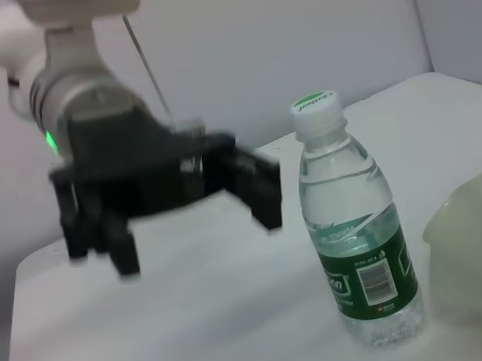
Edge to edge, the white cap spans 2.9 cm.
The white cap at pixel (317, 114) and the bottle at pixel (345, 194) sit about 5.4 cm from each other.
The bottle is approximately 5.8 cm in width.
